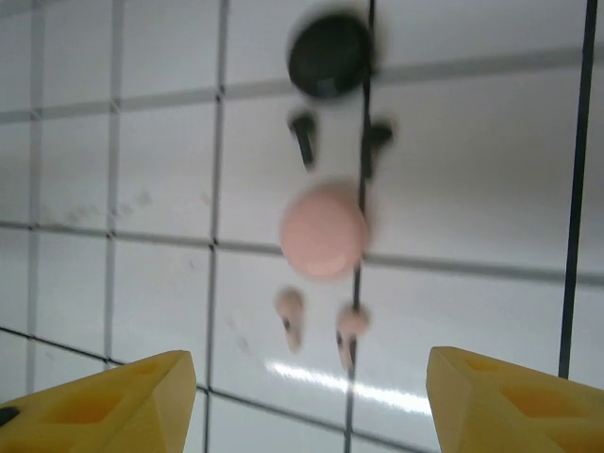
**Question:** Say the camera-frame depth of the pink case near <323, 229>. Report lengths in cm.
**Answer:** It's 19.8 centimetres away.

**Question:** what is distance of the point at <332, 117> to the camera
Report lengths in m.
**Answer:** 0.214 metres.

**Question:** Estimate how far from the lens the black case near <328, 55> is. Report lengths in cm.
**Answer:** 19.5 centimetres.

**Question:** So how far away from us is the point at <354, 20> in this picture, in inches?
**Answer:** It's about 7.5 inches away.

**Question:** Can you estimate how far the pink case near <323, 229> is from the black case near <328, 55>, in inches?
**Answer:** Approximately 3.6 inches.

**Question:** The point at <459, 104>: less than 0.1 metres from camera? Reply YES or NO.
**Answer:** NO

